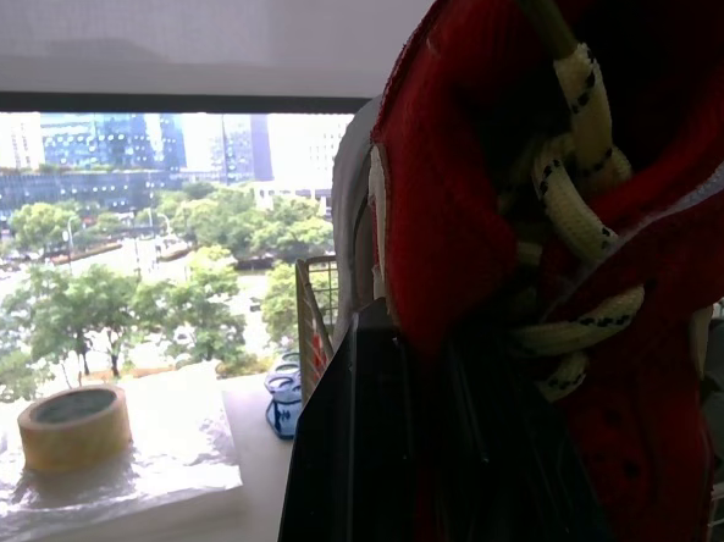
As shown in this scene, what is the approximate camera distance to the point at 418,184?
66 mm

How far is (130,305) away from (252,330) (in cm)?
17.8

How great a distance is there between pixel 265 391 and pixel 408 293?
60.8 centimetres

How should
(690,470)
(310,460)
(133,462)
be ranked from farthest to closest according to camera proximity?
(133,462)
(690,470)
(310,460)

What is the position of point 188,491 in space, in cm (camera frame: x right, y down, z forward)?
(-15.9, 20.2, 44.1)

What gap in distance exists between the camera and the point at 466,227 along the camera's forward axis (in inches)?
2.51

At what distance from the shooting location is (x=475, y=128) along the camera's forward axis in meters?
0.068

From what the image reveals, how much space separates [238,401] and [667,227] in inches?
23.91

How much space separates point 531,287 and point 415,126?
0.030 meters

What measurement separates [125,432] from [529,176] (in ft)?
1.801

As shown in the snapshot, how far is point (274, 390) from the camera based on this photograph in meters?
0.573

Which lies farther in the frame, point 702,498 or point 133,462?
point 133,462

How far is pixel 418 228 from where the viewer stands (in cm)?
6.7

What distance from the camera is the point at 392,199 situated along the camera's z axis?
0.231ft

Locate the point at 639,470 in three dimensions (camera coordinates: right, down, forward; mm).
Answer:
(55, 39, 94)

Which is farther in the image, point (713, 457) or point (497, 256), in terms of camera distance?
point (713, 457)

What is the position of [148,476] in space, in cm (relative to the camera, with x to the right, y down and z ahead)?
(-20.6, 19.8, 46.3)

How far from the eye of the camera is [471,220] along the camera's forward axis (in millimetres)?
63

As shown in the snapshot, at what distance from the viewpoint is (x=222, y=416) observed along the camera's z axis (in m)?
0.571

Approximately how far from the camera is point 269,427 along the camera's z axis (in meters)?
0.549

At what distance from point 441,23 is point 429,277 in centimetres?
3.5

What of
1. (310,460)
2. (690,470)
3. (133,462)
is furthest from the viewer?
(133,462)
